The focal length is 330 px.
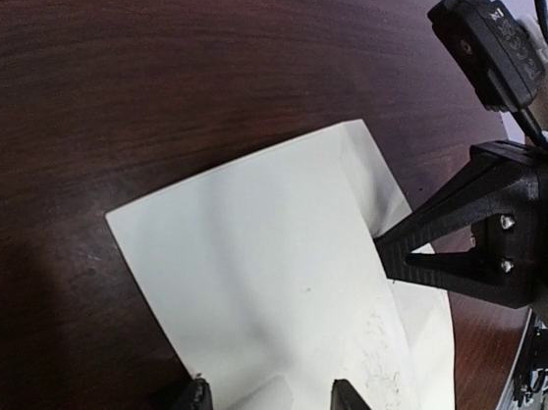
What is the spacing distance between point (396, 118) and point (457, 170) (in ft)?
0.313

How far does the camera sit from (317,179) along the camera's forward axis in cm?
13.2

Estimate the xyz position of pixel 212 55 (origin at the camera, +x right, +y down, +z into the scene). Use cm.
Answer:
(-2.4, -5.9, 12.0)

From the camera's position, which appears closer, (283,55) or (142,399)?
(142,399)

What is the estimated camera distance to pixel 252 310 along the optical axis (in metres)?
0.106

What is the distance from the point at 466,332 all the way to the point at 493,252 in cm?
13.0

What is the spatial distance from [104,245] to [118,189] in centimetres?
1.7

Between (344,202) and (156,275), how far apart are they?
8.3cm

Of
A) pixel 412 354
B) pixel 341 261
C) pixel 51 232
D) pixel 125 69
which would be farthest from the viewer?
pixel 412 354

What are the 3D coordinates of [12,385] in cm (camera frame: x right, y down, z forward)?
(-6.9, 4.7, 5.9)

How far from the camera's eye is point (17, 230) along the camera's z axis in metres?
0.070

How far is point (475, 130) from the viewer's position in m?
0.318

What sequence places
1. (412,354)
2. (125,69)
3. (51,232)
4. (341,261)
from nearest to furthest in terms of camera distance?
(51,232) → (125,69) → (341,261) → (412,354)

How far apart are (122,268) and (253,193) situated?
50 mm

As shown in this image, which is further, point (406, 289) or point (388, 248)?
point (406, 289)

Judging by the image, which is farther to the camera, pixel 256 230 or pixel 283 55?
pixel 283 55

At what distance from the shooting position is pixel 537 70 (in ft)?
0.307

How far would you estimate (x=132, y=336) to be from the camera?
8.3cm

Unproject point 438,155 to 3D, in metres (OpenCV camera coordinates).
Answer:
(0.125, -0.039, 0.229)

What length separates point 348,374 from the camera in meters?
0.127

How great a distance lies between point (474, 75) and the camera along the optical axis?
11.9cm

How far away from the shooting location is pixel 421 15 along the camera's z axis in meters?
0.301

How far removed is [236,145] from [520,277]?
0.128 metres
